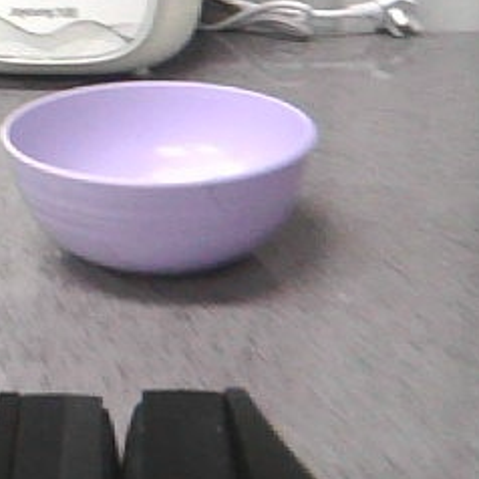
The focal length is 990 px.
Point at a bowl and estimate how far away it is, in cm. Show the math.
Pixel: (123, 210)
Opposite edges: (17, 177), (300, 177)
Span in pixels = 300 - 17 = 283 px
True span: about 11.4 cm
Distance = focal length * true span / span in pixels = 990 * 11.4 / 283 = 39.9 cm
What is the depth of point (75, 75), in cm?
69.2
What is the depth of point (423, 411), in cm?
33.1
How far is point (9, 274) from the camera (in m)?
0.43
